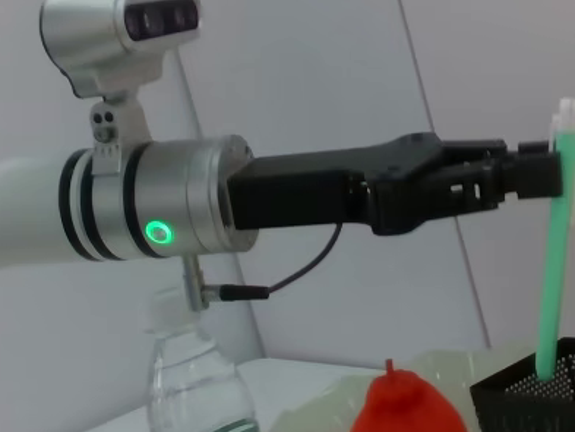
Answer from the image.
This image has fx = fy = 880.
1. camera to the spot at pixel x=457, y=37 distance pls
679 mm
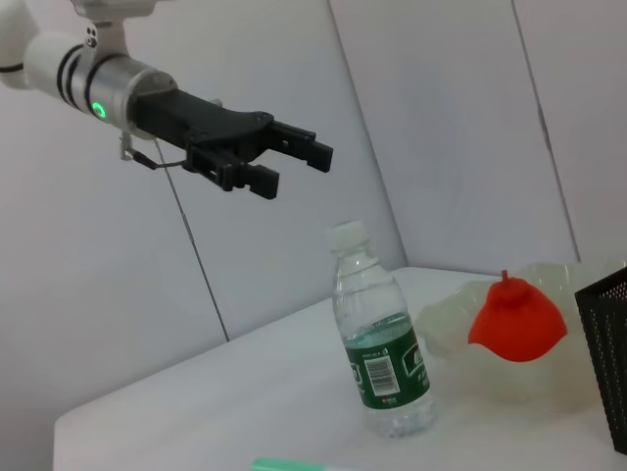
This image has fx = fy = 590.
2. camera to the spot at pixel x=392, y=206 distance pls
1036 mm
